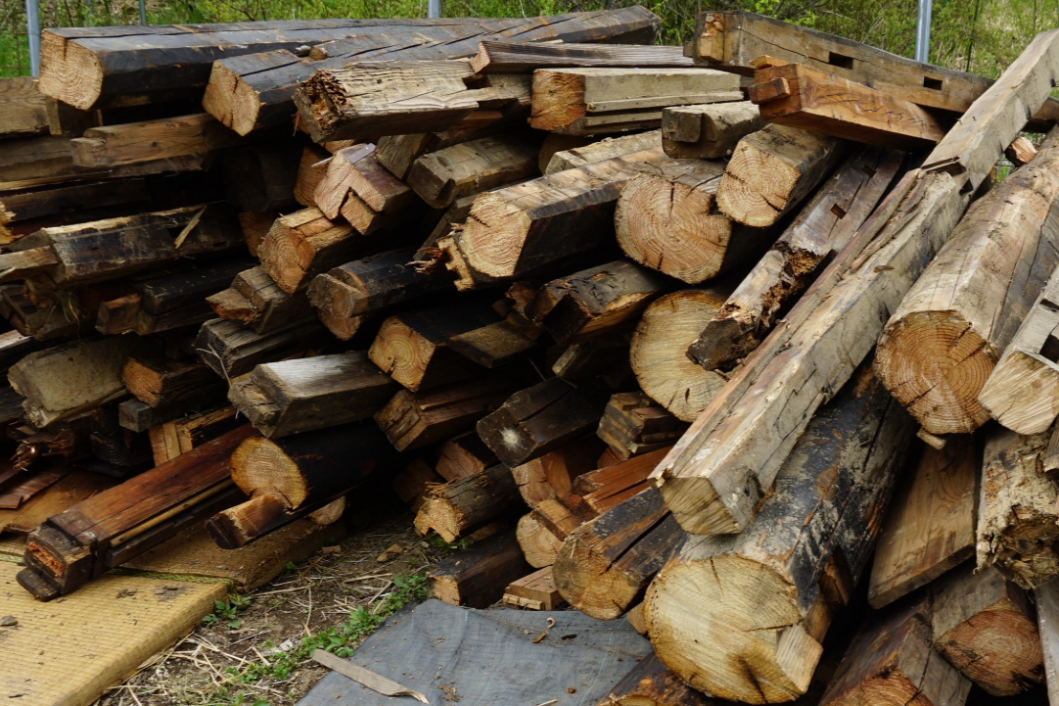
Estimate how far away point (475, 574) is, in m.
4.285
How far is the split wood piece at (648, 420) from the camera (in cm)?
402.7
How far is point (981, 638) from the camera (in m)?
2.922
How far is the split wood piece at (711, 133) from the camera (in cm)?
374.2
